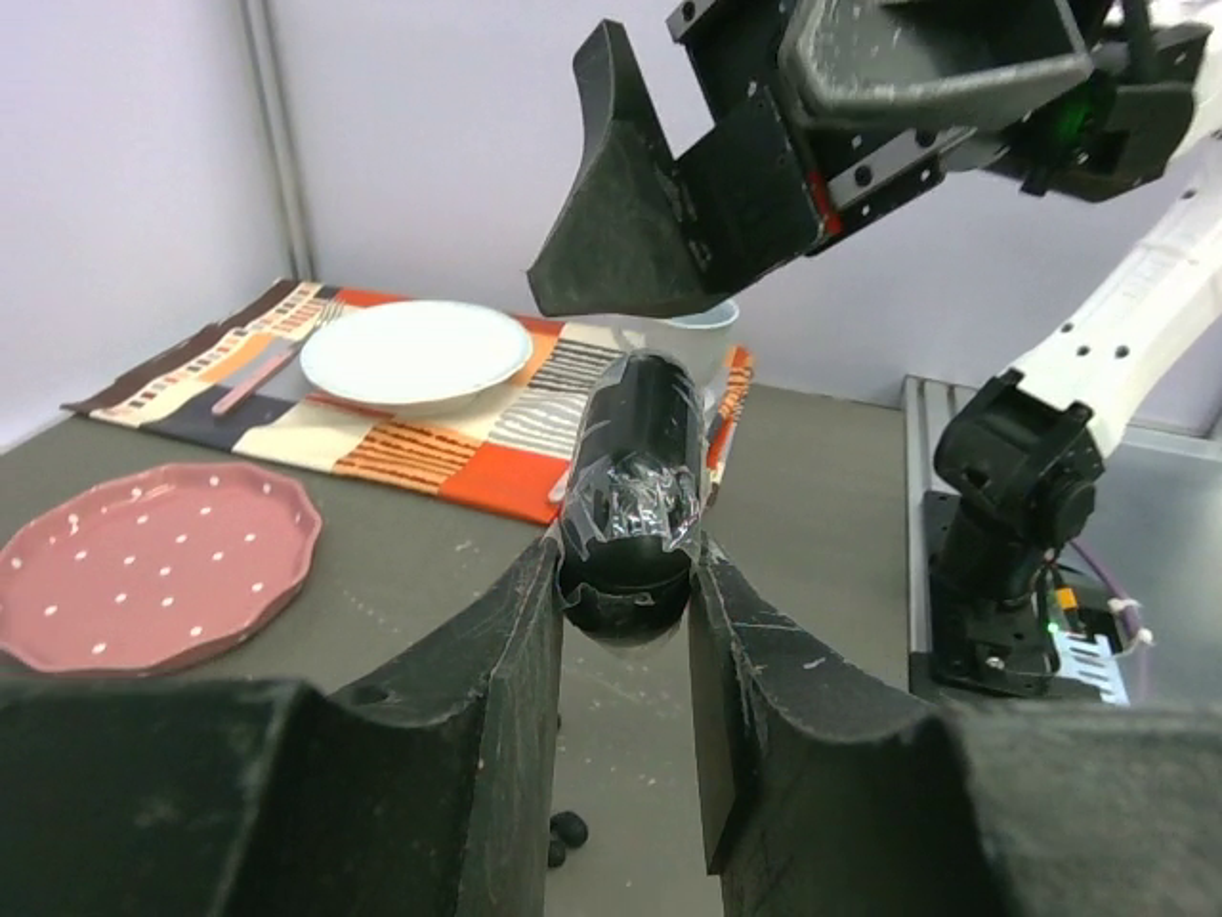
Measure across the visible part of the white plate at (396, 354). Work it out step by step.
Real span ≈ 20.8 cm
Edge pixels: (302, 363), (532, 342)
Span in the image = √((532 − 302)² + (363 − 342)²) = 231 px
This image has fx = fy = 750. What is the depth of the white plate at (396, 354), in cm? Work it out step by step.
Depth = focal length × real span ÷ span in the image = 750 × 20.8 ÷ 231 = 67.5 cm
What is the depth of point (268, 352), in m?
0.751
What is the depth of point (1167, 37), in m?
0.274
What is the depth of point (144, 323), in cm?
73.0
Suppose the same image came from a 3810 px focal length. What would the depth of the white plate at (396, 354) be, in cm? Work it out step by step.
Depth = focal length × real span ÷ span in the image = 3810 × 20.8 ÷ 231 = 343.1 cm
